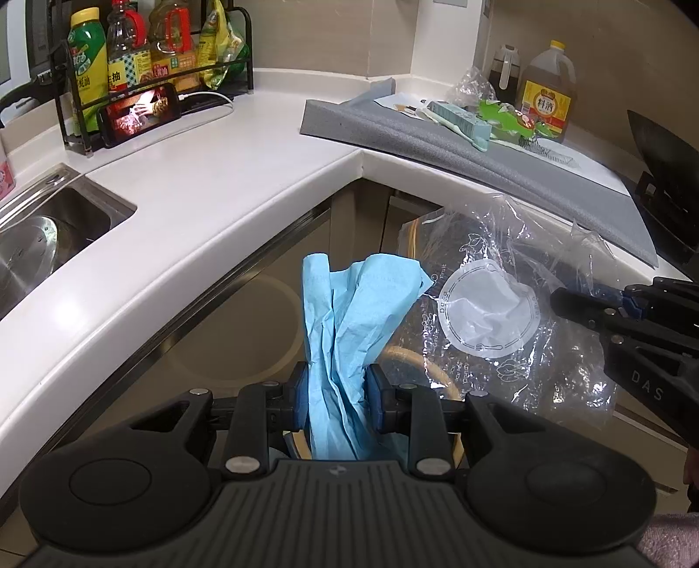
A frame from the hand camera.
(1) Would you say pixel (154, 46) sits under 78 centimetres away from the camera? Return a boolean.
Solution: True
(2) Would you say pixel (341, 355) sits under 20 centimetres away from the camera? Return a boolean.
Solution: True
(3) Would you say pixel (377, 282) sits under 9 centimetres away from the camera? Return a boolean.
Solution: False
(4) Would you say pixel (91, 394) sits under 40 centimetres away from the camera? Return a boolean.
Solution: True
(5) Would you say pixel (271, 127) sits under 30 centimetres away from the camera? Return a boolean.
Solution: False
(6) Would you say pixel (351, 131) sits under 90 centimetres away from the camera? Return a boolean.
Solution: True
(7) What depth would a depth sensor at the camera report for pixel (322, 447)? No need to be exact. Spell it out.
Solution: Twelve centimetres
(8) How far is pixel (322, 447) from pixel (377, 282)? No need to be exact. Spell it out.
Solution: Eight centimetres
